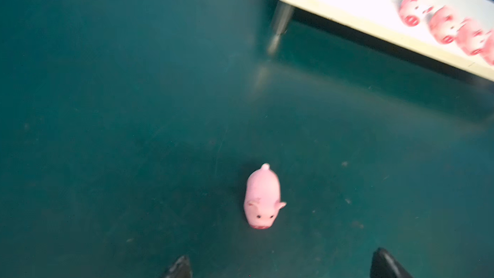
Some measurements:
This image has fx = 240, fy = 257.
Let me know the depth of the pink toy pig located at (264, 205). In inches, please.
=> 7.7 in
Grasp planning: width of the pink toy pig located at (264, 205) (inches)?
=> 1.2 in
